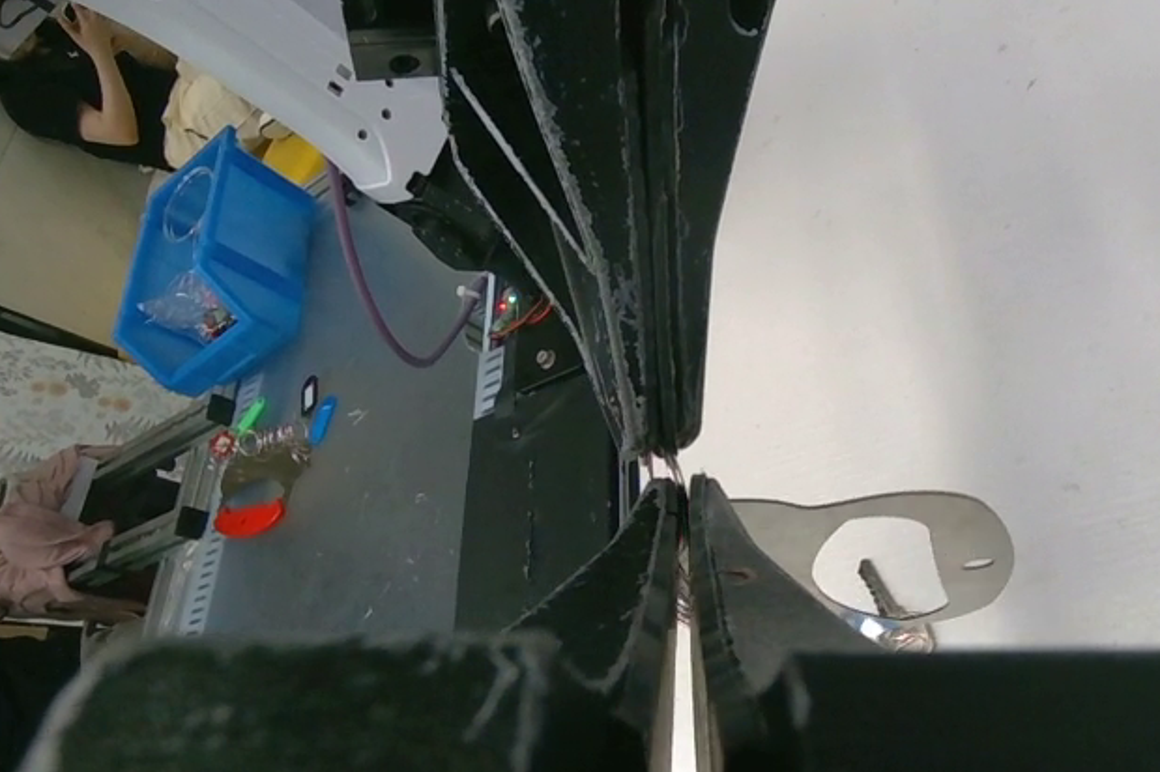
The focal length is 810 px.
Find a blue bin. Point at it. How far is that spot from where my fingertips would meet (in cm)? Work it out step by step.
Where the fingertips would meet: pixel (684, 496), depth ≈ 14.9 cm
Blue bin: pixel (217, 253), depth ≈ 77.8 cm
Forward = object depth - fingertip depth = 77.8 - 14.9 = 62.9 cm
Right of the fingertips ≈ -45.8 cm
Down from the fingertips ≈ -16.0 cm
Total distance = √(forward² + right² + down²) = √(62.9² + (-45.8)² + (-16.0)²) = 79.4 cm
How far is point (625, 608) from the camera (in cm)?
8.6
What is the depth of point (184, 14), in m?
0.403
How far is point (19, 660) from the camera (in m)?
0.940
